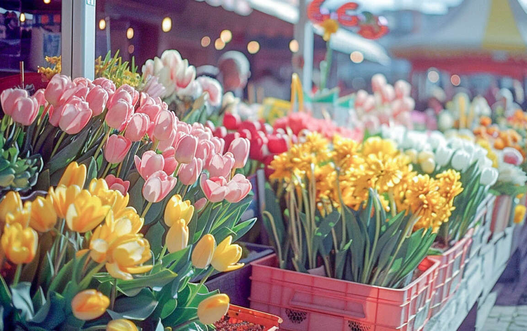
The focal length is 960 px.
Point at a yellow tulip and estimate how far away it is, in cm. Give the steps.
Location: (113, 232)
Endpoints: (90, 253), (135, 212)
Size in pixels = √((135 − 90)² + (253 − 212)²) = 61 px
Physical size ≈ 8.3 cm
Depth = focal length × physical size ÷ size in pixels = 960 × 8.3 ÷ 61 = 130.6 cm
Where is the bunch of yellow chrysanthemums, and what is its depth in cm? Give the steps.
Location: (366, 175)
Endpoints: (274, 157), (453, 198)
Size in pixels = √((453 − 274)² + (198 − 157)²) = 184 px
Physical size ≈ 38.8 cm
Depth = focal length × physical size ÷ size in pixels = 960 × 38.8 ÷ 184 = 202.4 cm
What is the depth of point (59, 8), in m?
1.632
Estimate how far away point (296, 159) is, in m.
2.001
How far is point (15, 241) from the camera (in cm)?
126.2
